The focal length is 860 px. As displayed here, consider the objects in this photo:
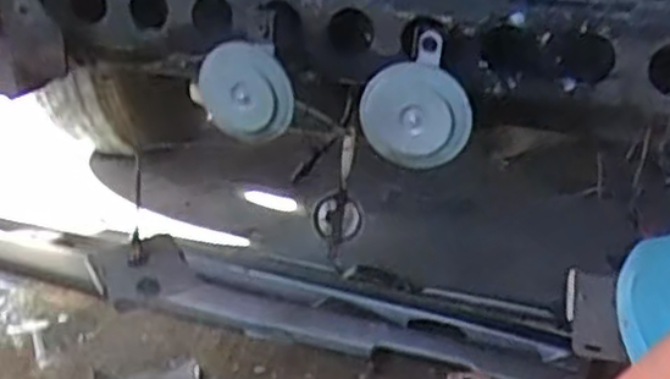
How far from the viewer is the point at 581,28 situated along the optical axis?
0.86 metres

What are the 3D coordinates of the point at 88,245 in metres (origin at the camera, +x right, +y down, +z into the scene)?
(-0.432, 0.097, 1.485)

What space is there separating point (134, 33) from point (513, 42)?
452 millimetres

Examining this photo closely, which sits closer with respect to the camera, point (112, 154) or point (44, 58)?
point (44, 58)

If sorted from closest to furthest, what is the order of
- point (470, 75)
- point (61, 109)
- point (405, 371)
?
point (470, 75) < point (405, 371) < point (61, 109)

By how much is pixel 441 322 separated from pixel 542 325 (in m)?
0.16

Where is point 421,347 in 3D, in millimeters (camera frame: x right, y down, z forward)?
(129, 236, 1283)

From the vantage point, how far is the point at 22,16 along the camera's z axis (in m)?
0.97

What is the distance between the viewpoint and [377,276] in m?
1.44

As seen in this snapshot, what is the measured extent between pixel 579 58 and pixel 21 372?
854 mm

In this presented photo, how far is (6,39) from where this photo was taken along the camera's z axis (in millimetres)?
1043

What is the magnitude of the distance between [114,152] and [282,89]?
126.1 centimetres

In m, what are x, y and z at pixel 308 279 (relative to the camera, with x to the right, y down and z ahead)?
(-0.046, 0.152, 1.450)

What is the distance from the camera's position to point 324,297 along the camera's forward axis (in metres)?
1.39

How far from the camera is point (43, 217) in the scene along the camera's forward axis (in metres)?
2.29

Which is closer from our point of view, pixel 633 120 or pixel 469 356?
pixel 633 120

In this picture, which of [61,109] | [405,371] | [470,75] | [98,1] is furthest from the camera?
[61,109]

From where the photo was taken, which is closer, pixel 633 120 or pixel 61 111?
pixel 633 120

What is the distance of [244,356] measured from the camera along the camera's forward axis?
1239 millimetres

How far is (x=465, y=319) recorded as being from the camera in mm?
1376

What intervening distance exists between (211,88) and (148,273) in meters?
0.31

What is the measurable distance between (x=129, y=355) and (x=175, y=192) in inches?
23.15

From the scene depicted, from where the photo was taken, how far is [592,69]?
2.840 feet
